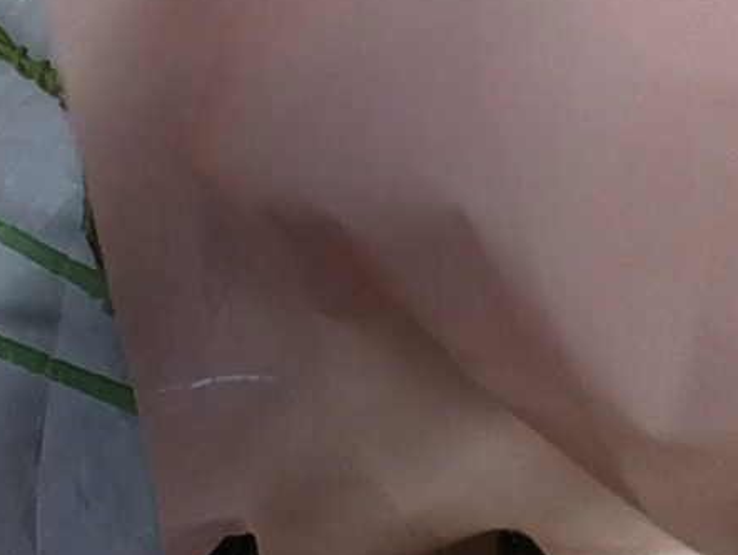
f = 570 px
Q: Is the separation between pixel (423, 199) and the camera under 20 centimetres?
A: Yes.
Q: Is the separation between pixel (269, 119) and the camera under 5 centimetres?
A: No.
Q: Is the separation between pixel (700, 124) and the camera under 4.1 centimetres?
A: No.
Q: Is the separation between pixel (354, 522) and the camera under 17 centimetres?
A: Yes.
